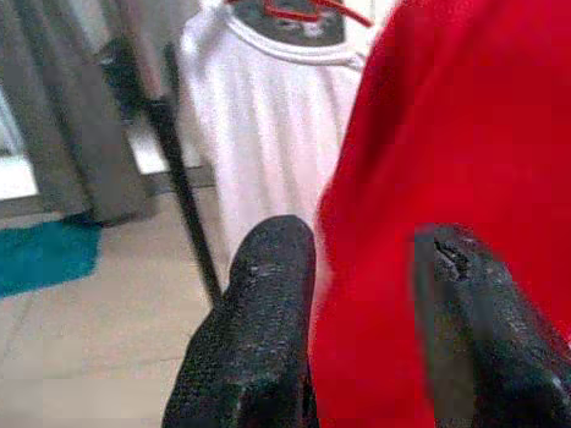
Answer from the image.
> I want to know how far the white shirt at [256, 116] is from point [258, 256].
Approximately 55.5 centimetres.
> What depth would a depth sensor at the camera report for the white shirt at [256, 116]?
Approximately 61.7 centimetres.
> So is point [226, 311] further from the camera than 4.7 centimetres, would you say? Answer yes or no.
Yes.
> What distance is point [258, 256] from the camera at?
Approximately 7.7 centimetres.
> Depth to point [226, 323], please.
Approximately 6.6 centimetres.
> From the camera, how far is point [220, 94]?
Approximately 62.7 centimetres.
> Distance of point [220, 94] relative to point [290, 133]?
Approximately 10.3 centimetres.
